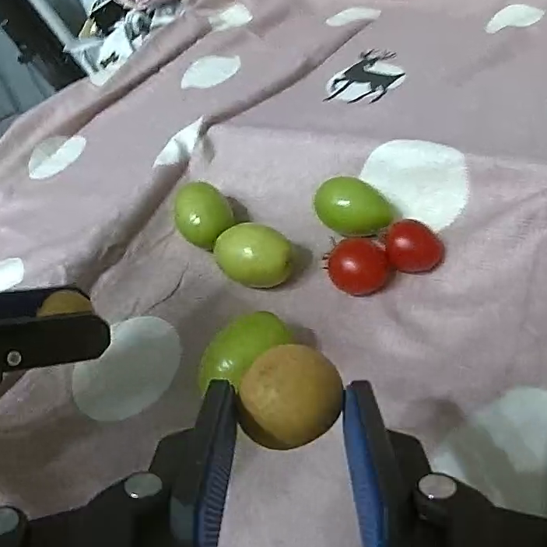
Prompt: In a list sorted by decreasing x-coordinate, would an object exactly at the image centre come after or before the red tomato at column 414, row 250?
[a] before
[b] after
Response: [b] after

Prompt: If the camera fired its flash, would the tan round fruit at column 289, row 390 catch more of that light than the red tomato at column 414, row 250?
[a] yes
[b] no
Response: [a] yes

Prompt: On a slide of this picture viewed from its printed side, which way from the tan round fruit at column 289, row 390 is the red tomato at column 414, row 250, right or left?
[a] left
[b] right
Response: [b] right

